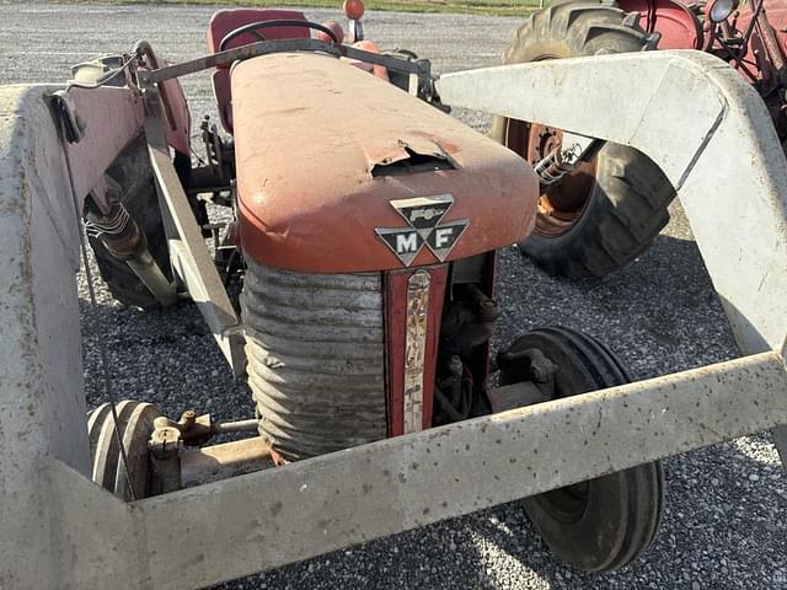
What's the difference between how far the metal frame bar at x=279, y=47 is and how far the front wheel at x=598, y=502 is from the camera (cm)?
=> about 48 cm
Estimate the camera's range to the surface at x=294, y=231. Report lengths in cm.
=> about 189 cm
What is the distance between the front wheel at x=598, y=502 and the metal frame bar at x=279, y=47, measured point to point (cm)?
=> about 163 cm
Give me the depth of the surface at x=550, y=38. Report lengths in cm.
=> about 381 cm
